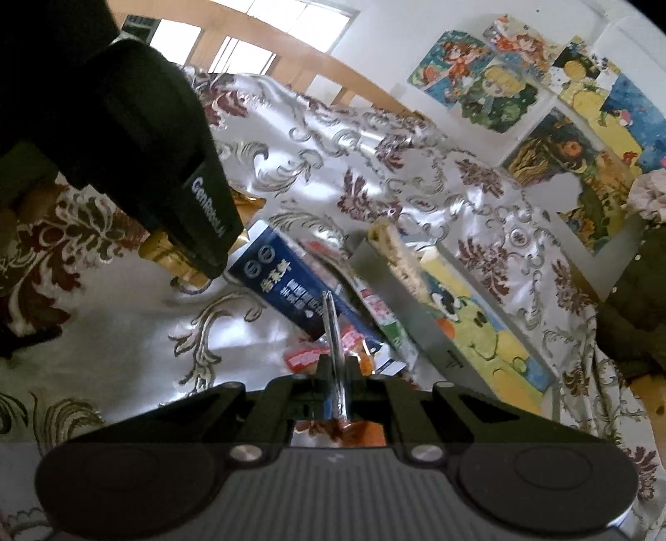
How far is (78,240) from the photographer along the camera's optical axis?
154mm

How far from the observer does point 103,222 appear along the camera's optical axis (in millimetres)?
176

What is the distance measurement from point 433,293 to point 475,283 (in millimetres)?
122

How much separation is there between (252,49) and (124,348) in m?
0.597

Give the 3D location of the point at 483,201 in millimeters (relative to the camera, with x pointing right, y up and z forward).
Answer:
(366, 219, 694)

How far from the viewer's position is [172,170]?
2.39 inches

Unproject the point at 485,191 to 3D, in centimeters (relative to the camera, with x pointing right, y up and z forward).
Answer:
(38.5, 25.3, 71.2)

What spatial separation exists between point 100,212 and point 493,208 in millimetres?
791

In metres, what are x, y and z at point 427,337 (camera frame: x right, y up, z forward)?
(0.097, -0.052, 0.319)

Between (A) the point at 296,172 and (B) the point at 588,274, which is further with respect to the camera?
(B) the point at 588,274

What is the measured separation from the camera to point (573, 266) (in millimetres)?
941

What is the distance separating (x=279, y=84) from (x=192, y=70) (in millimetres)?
168

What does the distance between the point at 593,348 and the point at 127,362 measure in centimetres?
91.6

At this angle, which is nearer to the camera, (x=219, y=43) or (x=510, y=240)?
(x=219, y=43)

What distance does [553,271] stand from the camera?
0.664m

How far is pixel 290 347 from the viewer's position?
0.222 m

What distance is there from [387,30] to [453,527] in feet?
5.510

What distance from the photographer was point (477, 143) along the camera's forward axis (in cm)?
106.9

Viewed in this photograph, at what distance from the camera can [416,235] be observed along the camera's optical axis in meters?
0.520

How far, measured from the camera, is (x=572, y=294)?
64.7 cm

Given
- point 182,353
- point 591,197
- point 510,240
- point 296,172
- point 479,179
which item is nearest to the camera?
point 182,353

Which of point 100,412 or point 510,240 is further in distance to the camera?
point 510,240

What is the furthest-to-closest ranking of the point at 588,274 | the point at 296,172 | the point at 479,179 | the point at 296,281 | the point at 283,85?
the point at 588,274 > the point at 479,179 > the point at 283,85 > the point at 296,172 > the point at 296,281
